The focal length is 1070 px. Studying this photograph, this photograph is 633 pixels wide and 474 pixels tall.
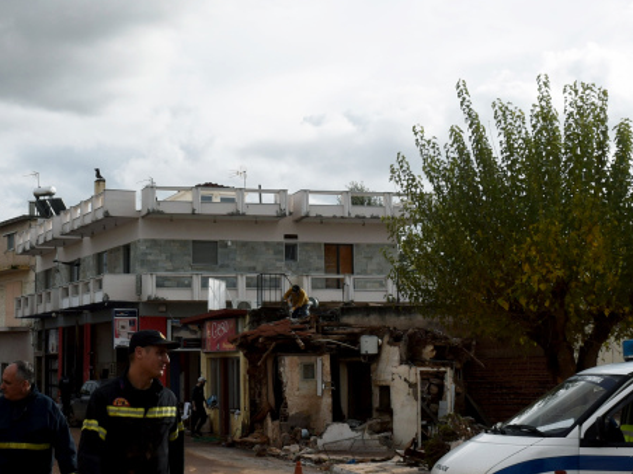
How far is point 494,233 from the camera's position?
2012 centimetres

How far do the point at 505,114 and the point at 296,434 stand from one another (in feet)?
30.7

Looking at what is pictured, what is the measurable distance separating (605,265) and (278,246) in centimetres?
2805

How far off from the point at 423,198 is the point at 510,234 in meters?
2.50

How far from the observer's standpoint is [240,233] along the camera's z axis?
151ft

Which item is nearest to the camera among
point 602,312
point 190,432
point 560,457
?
point 560,457

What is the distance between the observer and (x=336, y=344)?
2586cm

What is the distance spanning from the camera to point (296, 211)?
46230 mm

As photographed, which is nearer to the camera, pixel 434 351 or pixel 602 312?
pixel 602 312

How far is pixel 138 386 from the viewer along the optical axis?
582 cm

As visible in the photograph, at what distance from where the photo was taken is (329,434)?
24372 millimetres

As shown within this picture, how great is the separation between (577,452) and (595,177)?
11.9m

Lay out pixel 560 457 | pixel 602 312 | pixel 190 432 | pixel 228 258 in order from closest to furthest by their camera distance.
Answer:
pixel 560 457, pixel 602 312, pixel 190 432, pixel 228 258

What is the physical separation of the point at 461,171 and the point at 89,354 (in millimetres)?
31472

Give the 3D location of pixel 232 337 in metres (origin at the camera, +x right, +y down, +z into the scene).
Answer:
(-2.35, 2.76, 29.44)

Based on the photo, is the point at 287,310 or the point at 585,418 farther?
the point at 287,310

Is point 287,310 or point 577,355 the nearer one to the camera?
point 577,355

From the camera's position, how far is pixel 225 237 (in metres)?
46.0

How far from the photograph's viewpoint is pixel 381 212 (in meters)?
47.1

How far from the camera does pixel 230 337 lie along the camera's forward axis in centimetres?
2973

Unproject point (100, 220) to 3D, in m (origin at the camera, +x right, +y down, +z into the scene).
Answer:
(-9.45, -0.69, 45.89)

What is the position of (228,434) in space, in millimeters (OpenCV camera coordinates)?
(-2505, 5507, 29973)

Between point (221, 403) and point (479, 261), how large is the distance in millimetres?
13187
